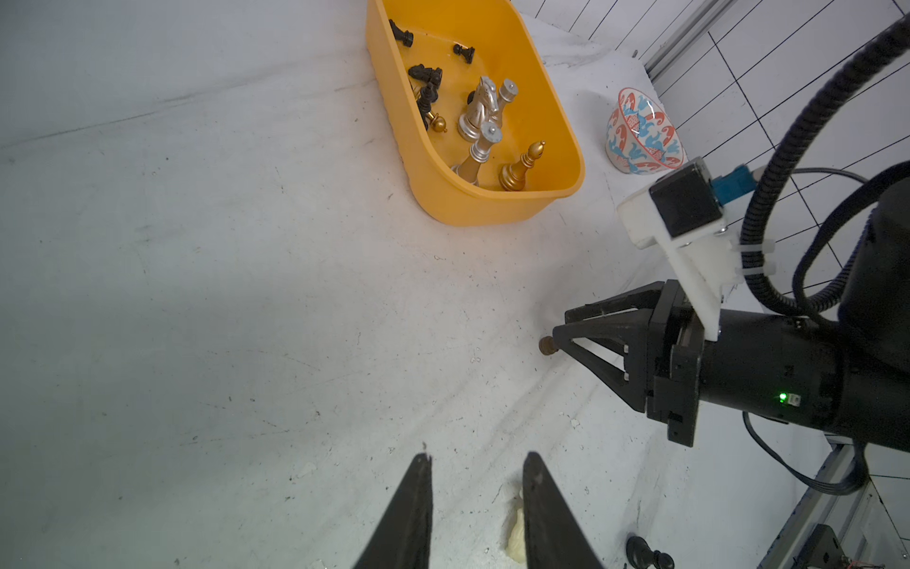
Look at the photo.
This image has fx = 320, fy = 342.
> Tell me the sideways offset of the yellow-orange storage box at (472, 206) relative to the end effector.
0.002 m right
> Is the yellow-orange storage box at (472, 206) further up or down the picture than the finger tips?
Up
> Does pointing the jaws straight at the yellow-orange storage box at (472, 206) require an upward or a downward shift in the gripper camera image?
Up
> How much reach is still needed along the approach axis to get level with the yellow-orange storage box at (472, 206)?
About 0.182 m
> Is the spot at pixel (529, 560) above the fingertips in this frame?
No
